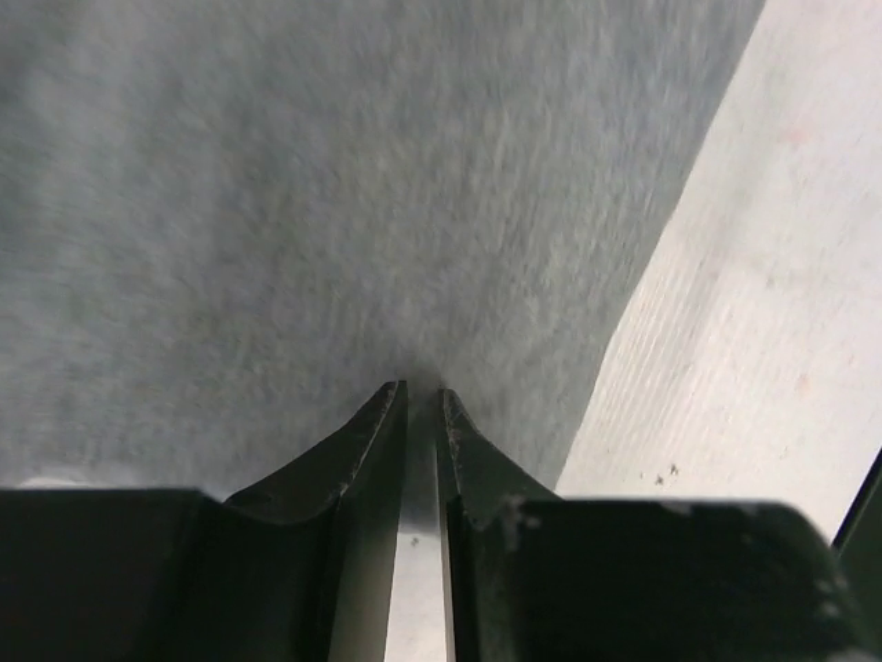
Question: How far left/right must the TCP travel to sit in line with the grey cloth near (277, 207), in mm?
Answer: Something like 38 mm to the left.

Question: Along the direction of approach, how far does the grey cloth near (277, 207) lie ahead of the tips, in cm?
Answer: Close to 3.5 cm.

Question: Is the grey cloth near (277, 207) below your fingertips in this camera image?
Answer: No.

